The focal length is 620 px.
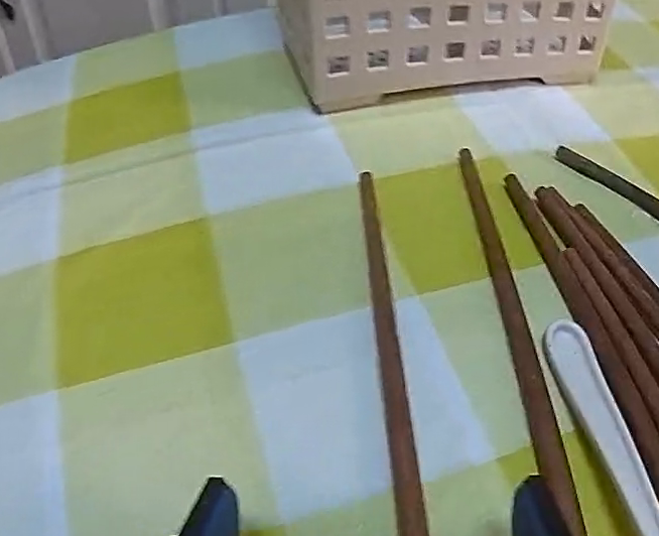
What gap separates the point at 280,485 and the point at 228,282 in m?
0.071

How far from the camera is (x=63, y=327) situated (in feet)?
0.614

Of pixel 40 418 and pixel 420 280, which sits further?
pixel 420 280

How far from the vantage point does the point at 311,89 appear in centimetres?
25.3

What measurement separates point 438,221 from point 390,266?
0.091ft

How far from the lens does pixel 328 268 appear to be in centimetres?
19.8

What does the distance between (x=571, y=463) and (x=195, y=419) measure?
0.334 ft

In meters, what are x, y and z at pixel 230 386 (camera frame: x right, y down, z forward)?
(-0.028, 0.033, 0.169)

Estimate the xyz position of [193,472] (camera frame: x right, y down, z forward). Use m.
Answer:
(-0.036, 0.052, 0.152)

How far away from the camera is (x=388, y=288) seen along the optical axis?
7.47 inches

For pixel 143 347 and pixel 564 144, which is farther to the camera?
pixel 564 144

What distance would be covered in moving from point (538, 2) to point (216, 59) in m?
0.157

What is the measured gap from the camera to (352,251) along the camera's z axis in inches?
7.99

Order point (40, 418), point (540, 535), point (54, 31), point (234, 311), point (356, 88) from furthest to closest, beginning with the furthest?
point (54, 31)
point (356, 88)
point (234, 311)
point (40, 418)
point (540, 535)

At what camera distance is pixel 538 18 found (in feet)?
0.804

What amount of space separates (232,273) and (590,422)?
4.64 inches

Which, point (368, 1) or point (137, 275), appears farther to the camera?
point (368, 1)

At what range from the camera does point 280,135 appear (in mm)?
249

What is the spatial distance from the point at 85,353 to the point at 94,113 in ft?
0.465

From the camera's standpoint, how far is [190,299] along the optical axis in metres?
0.192

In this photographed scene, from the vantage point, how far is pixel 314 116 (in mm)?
258

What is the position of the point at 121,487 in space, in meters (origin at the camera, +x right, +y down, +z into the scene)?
(-0.056, 0.056, 0.150)

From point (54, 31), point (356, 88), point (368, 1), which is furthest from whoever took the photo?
point (54, 31)
